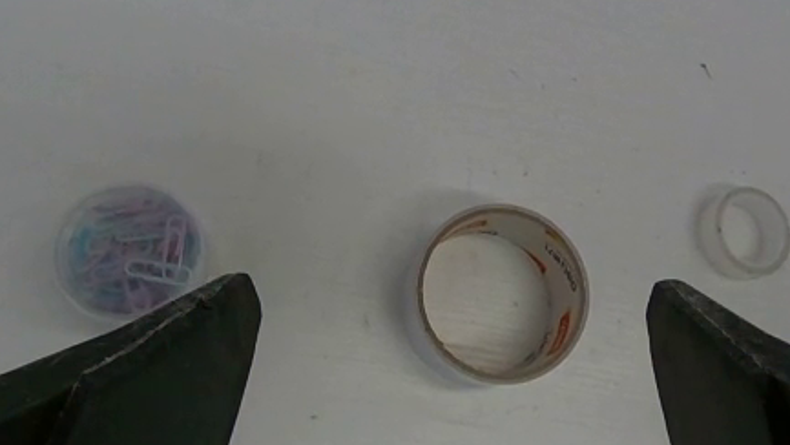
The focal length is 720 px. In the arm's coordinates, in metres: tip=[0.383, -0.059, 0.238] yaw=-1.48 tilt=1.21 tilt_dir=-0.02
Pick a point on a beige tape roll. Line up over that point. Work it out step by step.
Beige tape roll: at (555, 259)
Where the gripper would land: (348, 377)
Error right in the picture ≈ 0.098 m
Error up in the picture ≈ 0.058 m
Picture right, in the arm's axes = (cos(yaw), sin(yaw)) = (cos(-1.48), sin(-1.48)) = (0.091, -0.996)
Picture up, in the arm's axes = (-sin(yaw), cos(yaw)) = (0.996, 0.091)
Move = error right * picture right + error up * picture up = 0.098 * (0.091, -0.996) + 0.058 * (0.996, 0.091) = (0.067, -0.092) m
New position = tip + move = (0.383, -0.059) + (0.067, -0.092) = (0.450, -0.151) m
Distance to move = sqrt(0.067^2 + (-0.092)^2) = 0.114 m
Lined up to begin with (within 0.02 m)? 0.114 >= 0.02, so no
